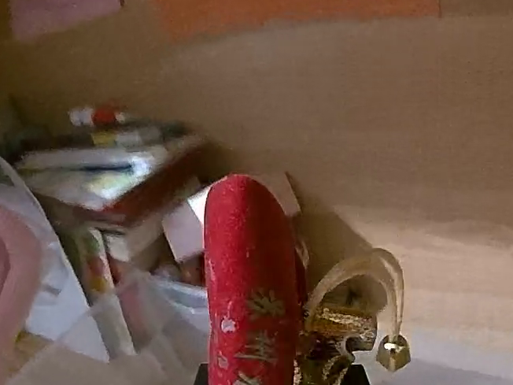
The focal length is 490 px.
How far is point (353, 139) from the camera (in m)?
0.32
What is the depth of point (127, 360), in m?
0.32
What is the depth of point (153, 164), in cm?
31.1
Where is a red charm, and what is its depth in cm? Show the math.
Pixel: (251, 258)
Edges: (209, 379), (292, 376)
Size in pixels = √((292 - 209)² + (379 - 376)²) = 83 px
True size ≈ 1.5 cm
Depth = focal length · true size / size in pixels = 490 · 1.5 / 83 = 8.9 cm
